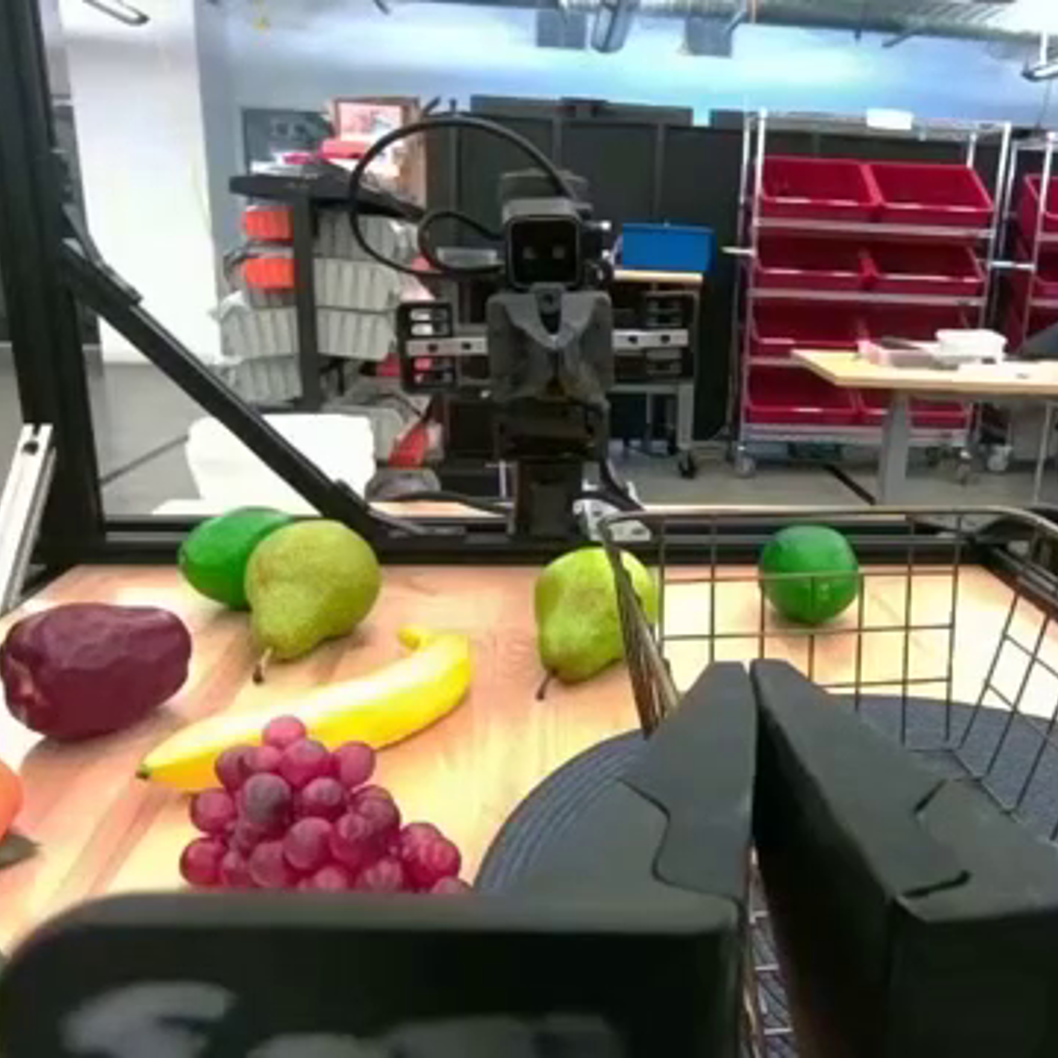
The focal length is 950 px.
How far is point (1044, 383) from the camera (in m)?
2.649
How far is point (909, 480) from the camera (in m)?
4.330
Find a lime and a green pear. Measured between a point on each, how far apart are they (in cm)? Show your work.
Lime: pixel (218, 545), depth ≈ 61.6 cm
Green pear: pixel (310, 562), depth ≈ 57.4 cm
Offset across the image ≈ 7.5 cm
Depth offset = 61.6 - 57.4 = 4.2 cm
Straight-line distance = √(offset across the image² + depth offset²) = √(7.5² + 4.2²) = 8.6 cm
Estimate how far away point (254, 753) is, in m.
0.376
